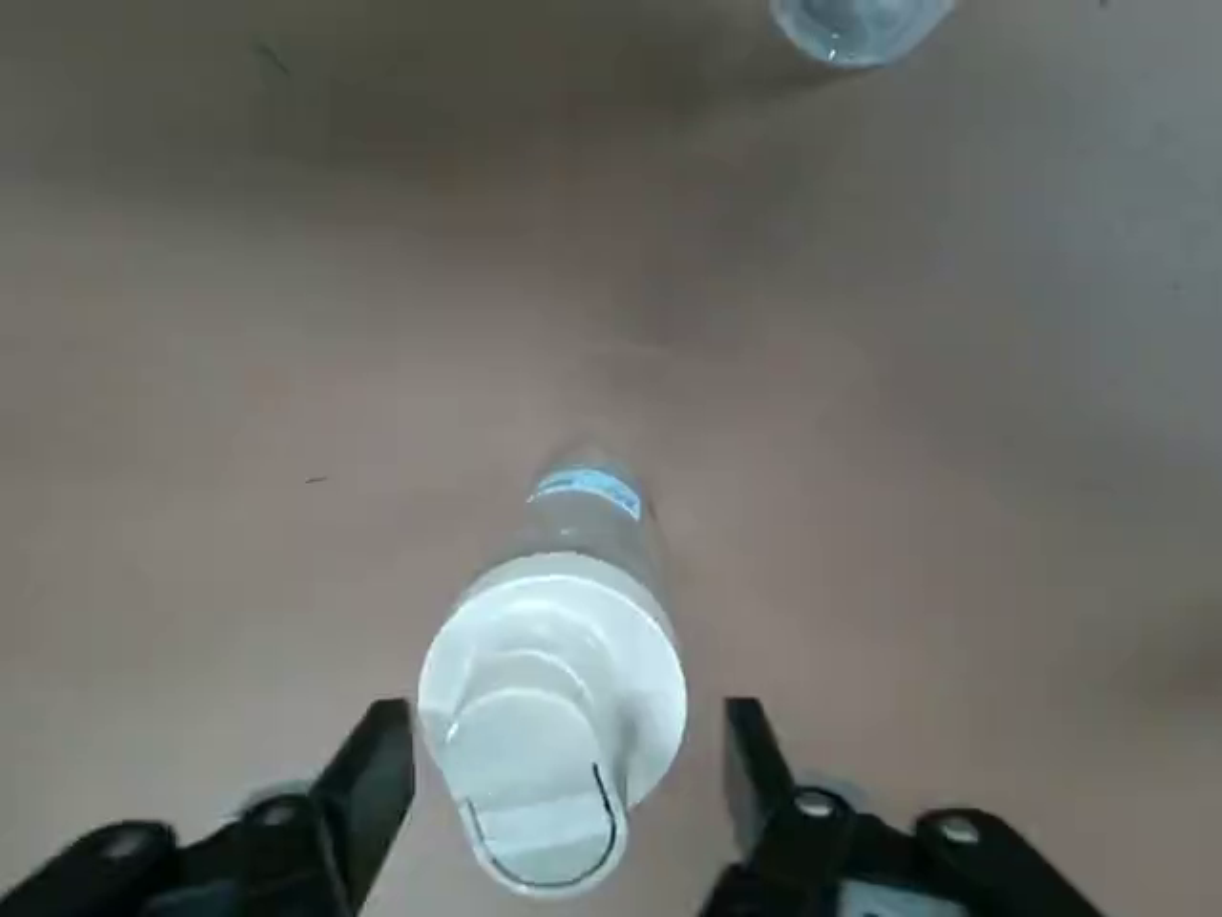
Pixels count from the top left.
the white flip cap aperture needed ... 58 millimetres
